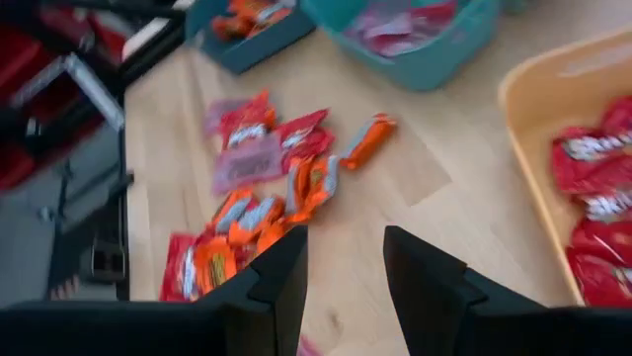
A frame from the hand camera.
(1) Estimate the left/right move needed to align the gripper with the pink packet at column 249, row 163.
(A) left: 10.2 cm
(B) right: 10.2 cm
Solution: (A) left: 10.2 cm
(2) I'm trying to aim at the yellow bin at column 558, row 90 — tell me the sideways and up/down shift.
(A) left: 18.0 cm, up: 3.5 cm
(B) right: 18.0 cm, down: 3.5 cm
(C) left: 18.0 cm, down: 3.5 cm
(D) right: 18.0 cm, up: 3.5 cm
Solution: (D) right: 18.0 cm, up: 3.5 cm
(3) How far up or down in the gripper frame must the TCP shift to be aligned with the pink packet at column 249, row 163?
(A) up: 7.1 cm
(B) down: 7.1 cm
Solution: (B) down: 7.1 cm
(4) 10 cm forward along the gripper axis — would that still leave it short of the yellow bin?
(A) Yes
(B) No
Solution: (A) Yes
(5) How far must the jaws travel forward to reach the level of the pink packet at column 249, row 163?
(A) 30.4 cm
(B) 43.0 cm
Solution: (A) 30.4 cm
